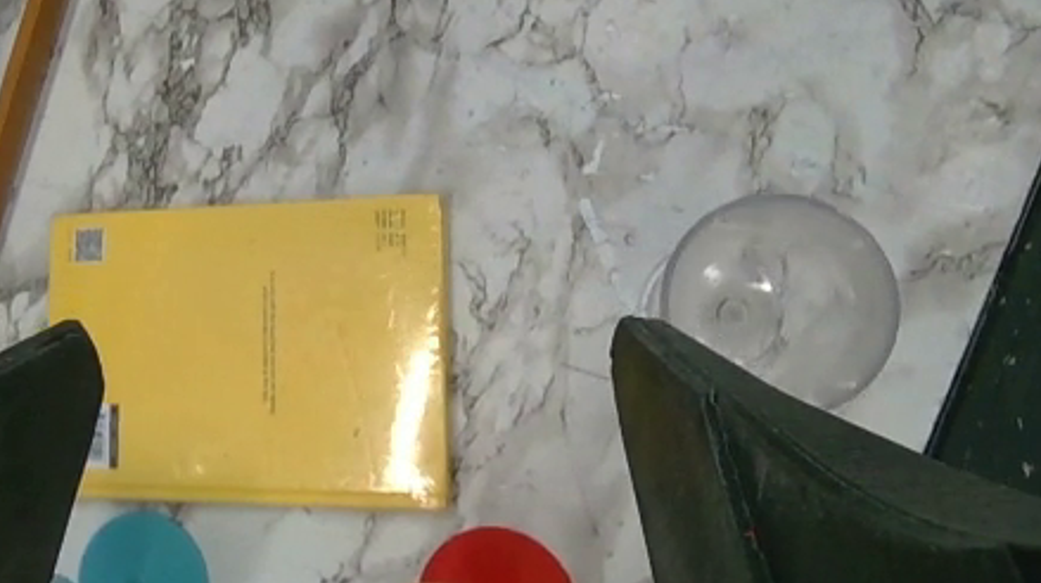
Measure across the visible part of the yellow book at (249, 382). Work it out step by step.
Actual size ≈ 14.4 cm
Edge pixels: (246, 207), (252, 501)
Size in the image = √((252 − 246)² + (501 − 207)²) = 294 px
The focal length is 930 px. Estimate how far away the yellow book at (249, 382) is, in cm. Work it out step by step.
Depth = focal length × actual size ÷ size in the image = 930 × 14.4 ÷ 294 = 45.6 cm
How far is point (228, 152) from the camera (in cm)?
49.1
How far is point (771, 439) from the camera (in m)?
0.093
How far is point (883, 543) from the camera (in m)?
0.069
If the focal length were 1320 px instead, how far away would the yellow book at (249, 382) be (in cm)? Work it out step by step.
Depth = focal length × actual size ÷ size in the image = 1320 × 14.4 ÷ 294 = 64.7 cm
